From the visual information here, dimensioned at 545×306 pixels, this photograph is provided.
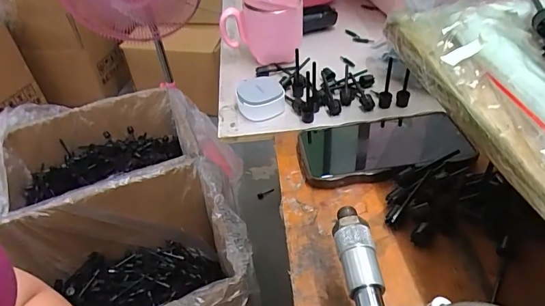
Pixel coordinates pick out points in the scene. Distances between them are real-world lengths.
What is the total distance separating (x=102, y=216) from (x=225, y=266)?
11.65 inches

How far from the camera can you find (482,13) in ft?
0.920

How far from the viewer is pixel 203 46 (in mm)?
1481

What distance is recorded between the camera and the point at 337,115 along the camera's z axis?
0.461 m

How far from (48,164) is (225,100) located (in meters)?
0.783

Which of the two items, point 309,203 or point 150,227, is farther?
point 150,227

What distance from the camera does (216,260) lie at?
3.091ft

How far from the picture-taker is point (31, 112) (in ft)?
3.318

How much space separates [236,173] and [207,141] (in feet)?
0.541

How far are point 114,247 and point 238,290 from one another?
0.391 metres

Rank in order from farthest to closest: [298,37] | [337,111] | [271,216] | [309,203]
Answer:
[271,216] > [298,37] > [337,111] > [309,203]

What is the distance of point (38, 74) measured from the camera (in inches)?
67.82

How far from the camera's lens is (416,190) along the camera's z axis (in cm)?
34.4

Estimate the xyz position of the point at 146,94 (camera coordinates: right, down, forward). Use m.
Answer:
(-0.328, -0.152, 1.030)

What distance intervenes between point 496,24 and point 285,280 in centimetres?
97.4

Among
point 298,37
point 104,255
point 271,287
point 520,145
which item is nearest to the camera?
point 520,145

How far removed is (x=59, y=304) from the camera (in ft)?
0.952

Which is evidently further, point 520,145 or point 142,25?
point 142,25

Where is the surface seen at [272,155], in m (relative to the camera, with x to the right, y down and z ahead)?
(0.001, 0.008, 1.392)

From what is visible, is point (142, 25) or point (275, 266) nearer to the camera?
point (142, 25)

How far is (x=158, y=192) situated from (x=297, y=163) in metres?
0.492

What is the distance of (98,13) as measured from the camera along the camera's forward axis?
1020mm

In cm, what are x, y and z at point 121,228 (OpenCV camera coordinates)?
(-31.6, 15.8, 83.0)
